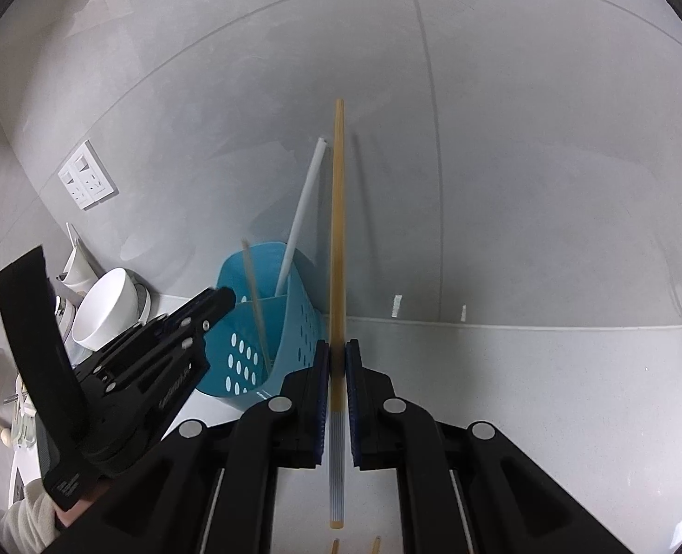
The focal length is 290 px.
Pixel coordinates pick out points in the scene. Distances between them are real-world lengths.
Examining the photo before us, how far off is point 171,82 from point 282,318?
0.235 metres

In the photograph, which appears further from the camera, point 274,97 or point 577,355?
point 577,355

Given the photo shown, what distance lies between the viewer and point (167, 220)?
0.298 m

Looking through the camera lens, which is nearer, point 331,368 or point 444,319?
point 331,368

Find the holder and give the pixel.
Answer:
(253,343)

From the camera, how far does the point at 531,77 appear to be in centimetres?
10.6

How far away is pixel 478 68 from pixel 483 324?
10.28 inches

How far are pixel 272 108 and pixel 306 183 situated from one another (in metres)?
0.061

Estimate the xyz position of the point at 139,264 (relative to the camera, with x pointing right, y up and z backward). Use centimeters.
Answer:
(-35.7, 2.2, -41.6)

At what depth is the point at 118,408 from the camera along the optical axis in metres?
0.087

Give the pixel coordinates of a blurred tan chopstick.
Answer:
(253,296)

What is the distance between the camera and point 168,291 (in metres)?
0.460

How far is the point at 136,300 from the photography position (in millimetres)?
433

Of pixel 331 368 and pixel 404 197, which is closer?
pixel 331 368

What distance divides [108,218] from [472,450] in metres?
0.501

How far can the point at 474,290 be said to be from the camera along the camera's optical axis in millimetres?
255

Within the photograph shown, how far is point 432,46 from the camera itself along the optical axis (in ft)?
0.373

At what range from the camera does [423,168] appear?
0.586 feet

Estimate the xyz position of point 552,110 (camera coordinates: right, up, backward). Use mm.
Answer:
(127, 100, -114)
